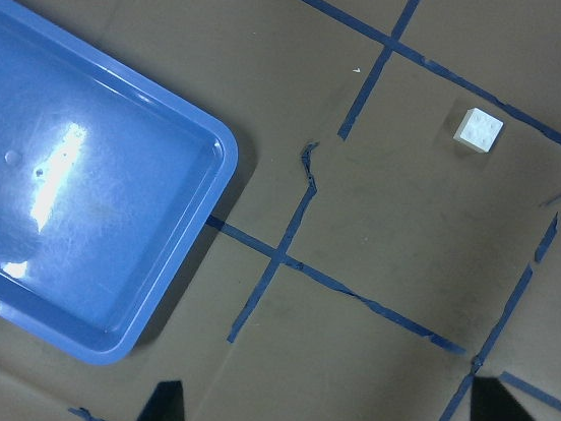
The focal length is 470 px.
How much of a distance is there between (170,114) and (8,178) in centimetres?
17.5

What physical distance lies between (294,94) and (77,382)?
1.210 feet

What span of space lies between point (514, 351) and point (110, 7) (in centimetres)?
54.0

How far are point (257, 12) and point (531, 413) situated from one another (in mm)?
504

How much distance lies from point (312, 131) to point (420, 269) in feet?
0.59

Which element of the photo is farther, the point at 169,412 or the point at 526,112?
the point at 526,112

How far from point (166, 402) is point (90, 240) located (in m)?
0.38

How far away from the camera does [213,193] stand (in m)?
0.45

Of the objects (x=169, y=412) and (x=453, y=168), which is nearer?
(x=169, y=412)

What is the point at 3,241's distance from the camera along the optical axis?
1.563ft

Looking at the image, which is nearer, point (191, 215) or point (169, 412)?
point (169, 412)

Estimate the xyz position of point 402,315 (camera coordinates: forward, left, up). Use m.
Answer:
(0.484, -0.127, -0.110)

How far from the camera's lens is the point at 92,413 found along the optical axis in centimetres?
48.9

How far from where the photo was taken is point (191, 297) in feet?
1.58

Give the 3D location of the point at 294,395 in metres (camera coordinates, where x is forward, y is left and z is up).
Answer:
(0.489, -0.014, -0.193)

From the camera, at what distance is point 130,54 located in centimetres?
46.7

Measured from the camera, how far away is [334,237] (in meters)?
0.48

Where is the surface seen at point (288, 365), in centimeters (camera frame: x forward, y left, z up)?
(48.7, -0.8, -16.1)

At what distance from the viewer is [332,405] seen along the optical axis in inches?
19.28

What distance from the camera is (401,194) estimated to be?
47.7cm

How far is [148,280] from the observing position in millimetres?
475
